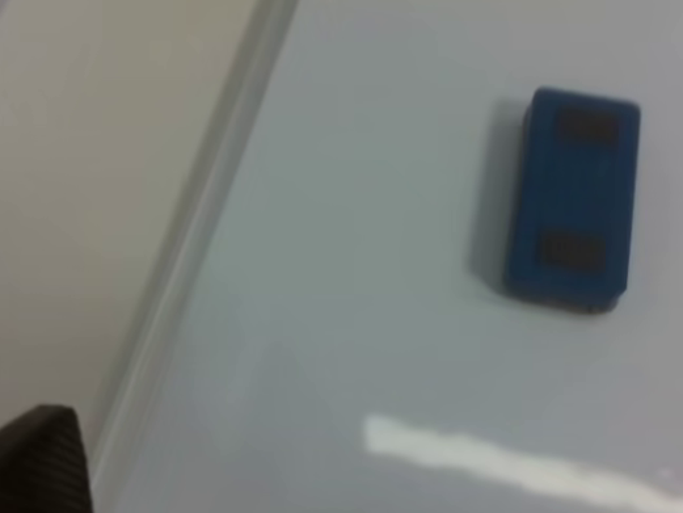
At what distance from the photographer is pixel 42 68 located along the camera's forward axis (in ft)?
1.49

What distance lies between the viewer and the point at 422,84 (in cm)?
43.0

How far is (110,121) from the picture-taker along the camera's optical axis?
439 mm

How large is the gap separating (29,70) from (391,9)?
0.670 ft

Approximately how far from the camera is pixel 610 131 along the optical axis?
1.294ft

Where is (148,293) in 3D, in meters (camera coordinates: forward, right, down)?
(0.392, -0.094, 0.018)

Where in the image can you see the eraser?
[573,194]

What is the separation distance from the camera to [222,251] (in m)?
0.40

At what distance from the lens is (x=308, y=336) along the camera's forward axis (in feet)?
1.24

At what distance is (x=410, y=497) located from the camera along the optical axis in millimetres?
344

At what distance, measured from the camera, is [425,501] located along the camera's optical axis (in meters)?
0.34

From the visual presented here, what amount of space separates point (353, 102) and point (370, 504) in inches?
8.16

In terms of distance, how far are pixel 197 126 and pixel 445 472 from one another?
0.735 feet

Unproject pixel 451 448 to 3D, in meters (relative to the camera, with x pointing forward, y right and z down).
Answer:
(0.355, 0.050, 0.086)

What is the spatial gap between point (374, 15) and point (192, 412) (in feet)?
0.79
